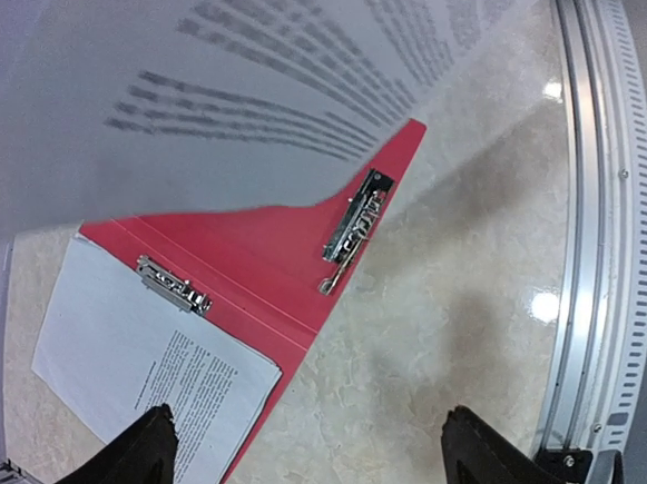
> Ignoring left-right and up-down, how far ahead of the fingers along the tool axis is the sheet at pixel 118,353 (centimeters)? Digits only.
23.0
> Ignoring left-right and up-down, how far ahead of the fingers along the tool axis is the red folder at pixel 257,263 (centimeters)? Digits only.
26.7
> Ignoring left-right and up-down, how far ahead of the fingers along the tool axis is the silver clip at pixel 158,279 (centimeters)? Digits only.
26.9
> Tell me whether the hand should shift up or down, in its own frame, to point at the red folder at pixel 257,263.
down
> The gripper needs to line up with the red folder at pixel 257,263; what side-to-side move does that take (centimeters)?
left: 5.1
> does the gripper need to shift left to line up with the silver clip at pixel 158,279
yep
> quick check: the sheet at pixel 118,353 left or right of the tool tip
left
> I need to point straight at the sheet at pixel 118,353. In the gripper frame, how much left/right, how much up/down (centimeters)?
left: 21.8 / down: 19.6
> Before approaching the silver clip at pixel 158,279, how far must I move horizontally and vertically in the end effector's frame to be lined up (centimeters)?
left: 16.2 / down: 11.8
